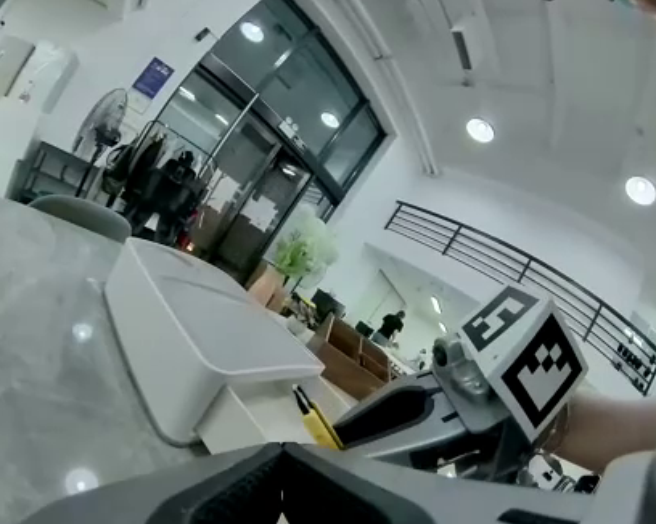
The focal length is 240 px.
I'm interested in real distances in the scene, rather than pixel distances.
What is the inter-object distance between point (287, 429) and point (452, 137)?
6.086 m

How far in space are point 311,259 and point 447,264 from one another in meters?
4.894

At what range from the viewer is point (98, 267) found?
11.36 inches

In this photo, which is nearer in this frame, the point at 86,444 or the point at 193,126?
the point at 86,444

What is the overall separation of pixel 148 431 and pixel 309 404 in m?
0.134

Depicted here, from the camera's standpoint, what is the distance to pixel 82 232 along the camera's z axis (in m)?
0.354

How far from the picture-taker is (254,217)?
160.89 inches

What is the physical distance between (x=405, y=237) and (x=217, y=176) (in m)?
3.982

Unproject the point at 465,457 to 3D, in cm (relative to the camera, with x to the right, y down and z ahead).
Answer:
(10.7, 13.0, 13.2)

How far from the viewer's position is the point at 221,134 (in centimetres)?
317.9

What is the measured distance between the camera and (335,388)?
0.496 m

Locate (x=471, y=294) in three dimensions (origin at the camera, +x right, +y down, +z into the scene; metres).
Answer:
(2.657, 0.499, 4.297)

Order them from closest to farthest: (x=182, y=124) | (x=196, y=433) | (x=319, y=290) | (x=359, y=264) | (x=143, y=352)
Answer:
(x=196, y=433) → (x=143, y=352) → (x=182, y=124) → (x=319, y=290) → (x=359, y=264)

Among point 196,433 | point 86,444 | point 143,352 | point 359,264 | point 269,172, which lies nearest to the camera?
point 86,444

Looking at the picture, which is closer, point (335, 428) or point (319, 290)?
point (335, 428)

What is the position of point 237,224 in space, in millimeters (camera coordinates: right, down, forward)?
(-1476, -671, 3905)

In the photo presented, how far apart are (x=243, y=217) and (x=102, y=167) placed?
7.303 ft

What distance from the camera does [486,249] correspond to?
4593mm

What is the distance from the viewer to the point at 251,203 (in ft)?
12.984

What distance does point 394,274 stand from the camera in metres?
6.187

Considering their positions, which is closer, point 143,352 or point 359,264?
point 143,352

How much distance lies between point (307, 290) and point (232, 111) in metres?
3.439

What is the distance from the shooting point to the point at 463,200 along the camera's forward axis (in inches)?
208.75
